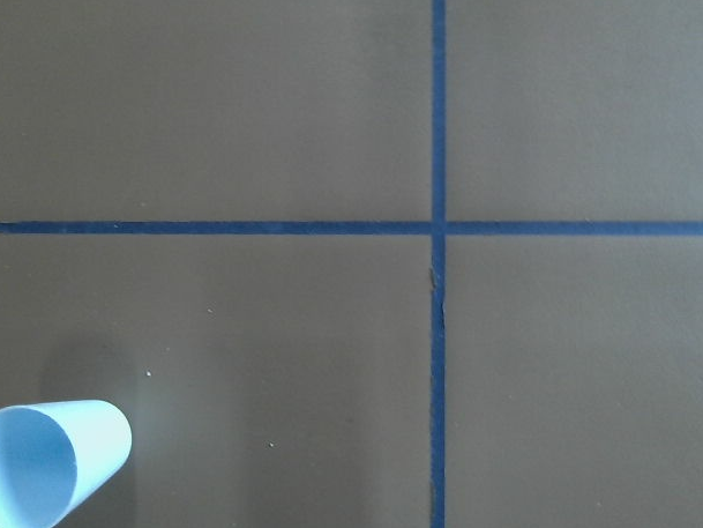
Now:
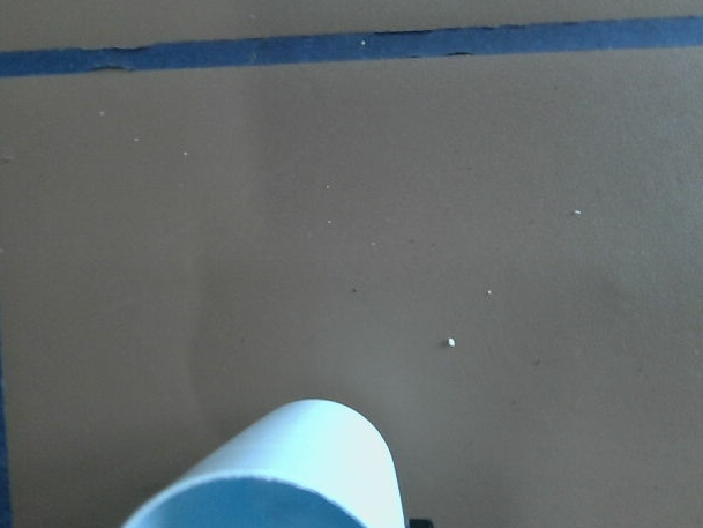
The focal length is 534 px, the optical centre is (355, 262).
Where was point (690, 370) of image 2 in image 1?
[261, 390]
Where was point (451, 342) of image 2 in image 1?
[149, 374]
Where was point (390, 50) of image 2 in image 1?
[127, 230]
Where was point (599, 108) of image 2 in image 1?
[220, 261]
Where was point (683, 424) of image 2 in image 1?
[258, 418]
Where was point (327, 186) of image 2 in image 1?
[94, 293]
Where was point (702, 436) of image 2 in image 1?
[267, 425]
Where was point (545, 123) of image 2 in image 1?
[196, 267]
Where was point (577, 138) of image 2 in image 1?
[210, 275]
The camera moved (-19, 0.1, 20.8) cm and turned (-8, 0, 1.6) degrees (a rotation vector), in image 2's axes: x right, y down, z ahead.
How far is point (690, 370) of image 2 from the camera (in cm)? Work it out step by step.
Match in image 1: (261, 390)
Lens distortion: small
Corrected for the turn = (261, 390) rotated by (8, 0, -1.6) degrees = (266, 316)
Parallax in x = 266 - 690 = -424 px
Pixels from centre = 266 - 355 = -89 px
Depth = (focal length × move right - pixels from centre × move ahead) / parallax = (534 × (-19) - (-89) × 20.8) / (-424) = (-10146 - (-1851.2)) / (-424) = -8294.8 / (-424) = 19.6 cm
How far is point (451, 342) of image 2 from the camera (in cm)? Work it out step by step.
Match in image 1: (149, 374)
Lens distortion: small
Corrected for the turn = (149, 374) rotated by (8, 0, -1.6) degrees = (155, 303)
Parallax in x = 155 - 451 = -296 px
Pixels from centre = 155 - 355 = -200 px
Depth = (focal length × move right - pixels from centre × move ahead) / parallax = (534 × (-19) - (-200) × 20.8) / (-296) = (-10146 - (-4160)) / (-296) = -5986 / (-296) = 20.2 cm
